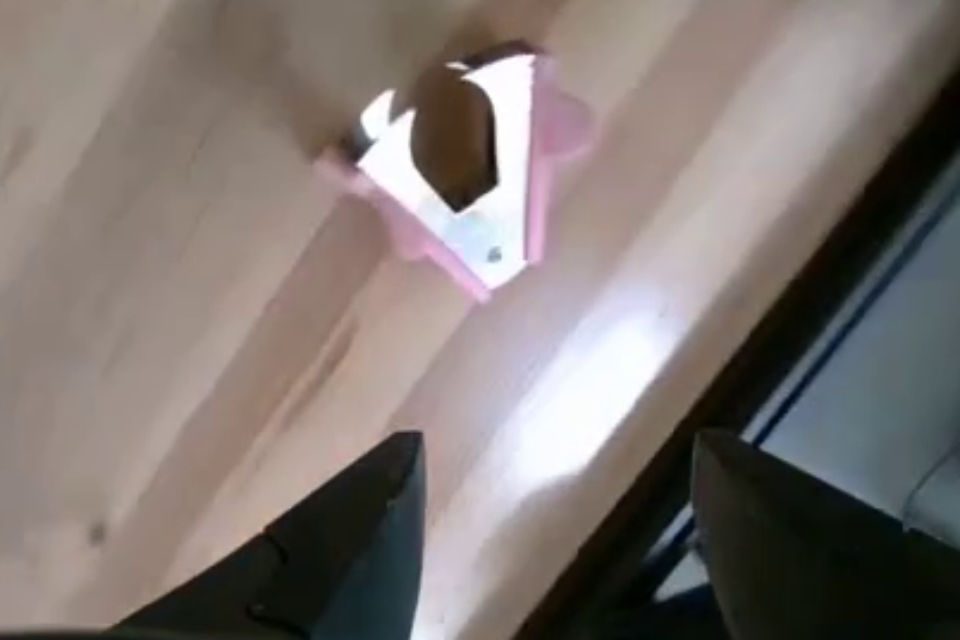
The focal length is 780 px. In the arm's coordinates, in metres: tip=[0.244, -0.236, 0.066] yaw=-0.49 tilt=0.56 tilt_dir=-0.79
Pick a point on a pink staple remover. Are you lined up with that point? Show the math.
Pink staple remover: at (485, 240)
Where the gripper would land: (361, 264)
Error right in the image ~ 0.024 m
Error up in the image ~ 0.005 m
Image right, in the arm's axes = (cos(yaw), sin(yaw)) = (cos(-0.49), sin(-0.49)) = (0.882, -0.471)
Image up, in the arm's axes = (-sin(yaw), cos(yaw)) = (0.471, 0.882)
Move = error right * image right + error up * image up = 0.024 * (0.882, -0.471) + 0.005 * (0.471, 0.882) = (0.024, -0.007) m
Target = tip + move = (0.244, -0.236) + (0.024, -0.007) = (0.268, -0.243) m
Length of the move = sqrt(0.024**2 + (-0.007)**2) = 0.025 m
Lined up (within 0.02 m)? 0.025 >= 0.02, so no
